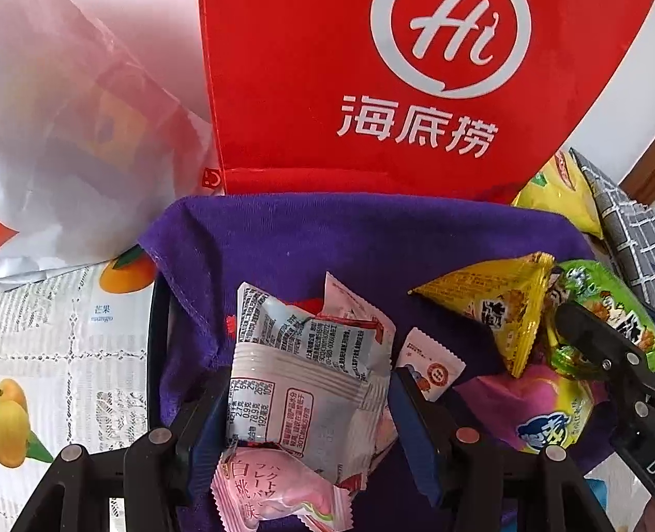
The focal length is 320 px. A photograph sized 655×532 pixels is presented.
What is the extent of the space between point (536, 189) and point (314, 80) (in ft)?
0.724

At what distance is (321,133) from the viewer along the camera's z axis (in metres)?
0.164

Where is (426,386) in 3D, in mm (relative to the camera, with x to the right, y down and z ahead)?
(53, 63, 155)

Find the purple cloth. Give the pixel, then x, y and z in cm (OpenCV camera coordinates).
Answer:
[318, 239], at (-0.6, -1.8, 20.7)

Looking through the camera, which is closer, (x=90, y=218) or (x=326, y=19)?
(x=326, y=19)

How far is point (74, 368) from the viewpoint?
146 mm

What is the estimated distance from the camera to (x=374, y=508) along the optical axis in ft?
0.425

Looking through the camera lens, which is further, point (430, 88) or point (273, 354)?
point (430, 88)

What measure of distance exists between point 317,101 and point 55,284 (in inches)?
8.56

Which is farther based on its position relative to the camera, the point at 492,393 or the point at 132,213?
the point at 132,213

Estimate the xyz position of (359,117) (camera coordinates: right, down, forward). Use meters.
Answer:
(0.018, -0.080, 0.157)

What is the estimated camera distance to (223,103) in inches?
5.41

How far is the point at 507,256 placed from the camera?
0.774 feet

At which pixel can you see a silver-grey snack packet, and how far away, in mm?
[303, 378], 96 mm

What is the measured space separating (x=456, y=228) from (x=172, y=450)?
0.733 ft

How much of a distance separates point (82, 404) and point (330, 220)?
19.8 centimetres

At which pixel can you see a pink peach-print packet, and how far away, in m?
(277, 497), 0.106 m

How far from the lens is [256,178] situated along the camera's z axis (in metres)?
0.186

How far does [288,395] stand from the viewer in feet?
0.299

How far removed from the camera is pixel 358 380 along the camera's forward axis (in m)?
0.103
